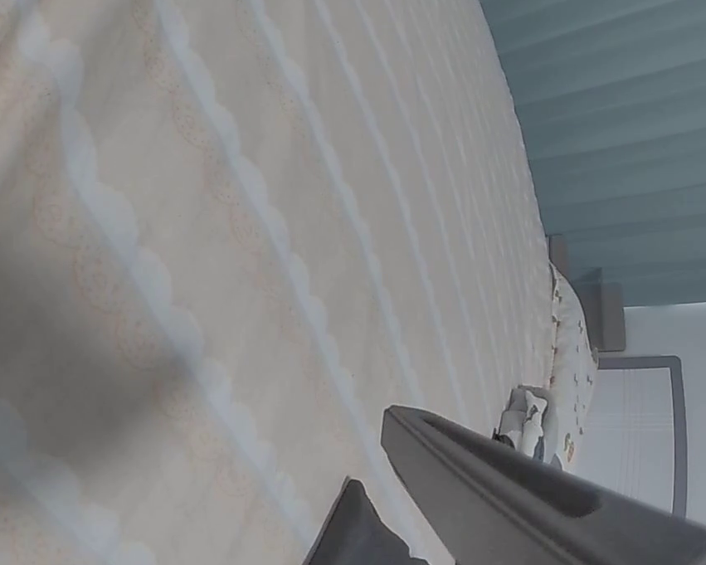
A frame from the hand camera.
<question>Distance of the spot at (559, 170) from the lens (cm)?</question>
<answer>155.7 cm.</answer>
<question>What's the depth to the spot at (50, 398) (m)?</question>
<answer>0.114 m.</answer>
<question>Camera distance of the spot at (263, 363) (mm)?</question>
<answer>210 mm.</answer>
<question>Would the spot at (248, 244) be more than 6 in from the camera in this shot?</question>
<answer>Yes.</answer>
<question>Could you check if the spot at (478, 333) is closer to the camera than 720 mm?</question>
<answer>Yes.</answer>
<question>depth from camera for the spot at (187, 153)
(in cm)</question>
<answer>16.6 cm.</answer>
